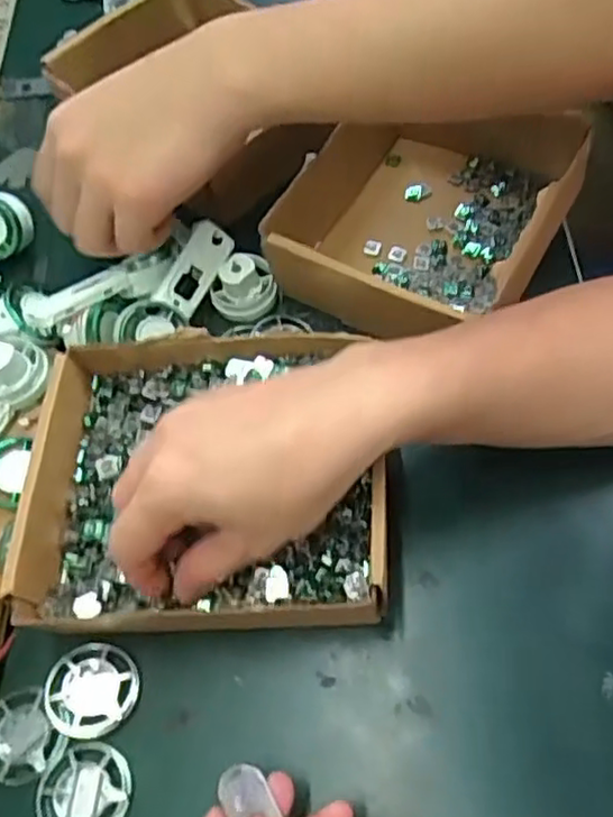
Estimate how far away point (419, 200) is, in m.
0.41
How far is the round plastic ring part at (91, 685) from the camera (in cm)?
33.3
